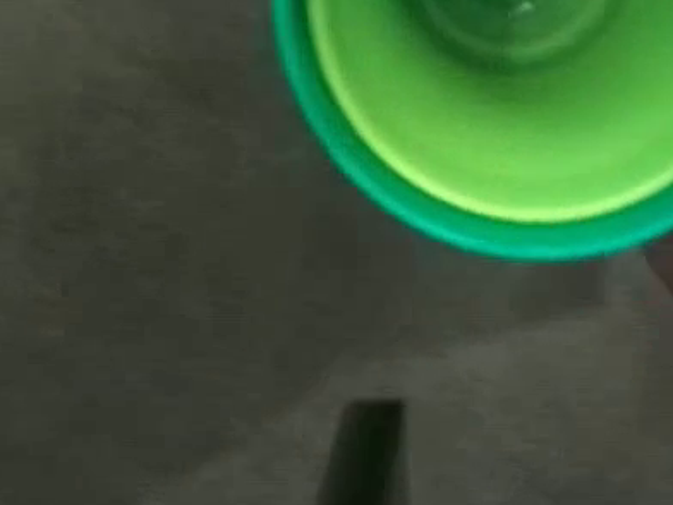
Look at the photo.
Query: Tell me the distance from the camera to the spot at pixel (349,33). Roughly is fine.
Result: Approx. 8 inches.
Query: If you measured straight from the spot at pixel (285,428) to the spot at pixel (613,47) with a ruler, what would you get? Roughly is fine.
Result: Approx. 5 inches.
Query: Tell me if the spot at pixel (52,268) is nearer to the camera than 6 inches. True or false?
Result: False.
Query: What distance is the spot at pixel (31,282) from the camera at? Roughly is fine.
Result: Approx. 13 inches.
Query: What's the distance from my viewpoint to the spot at pixel (285,428)? Roughly is fine.
Result: Approx. 13 inches.
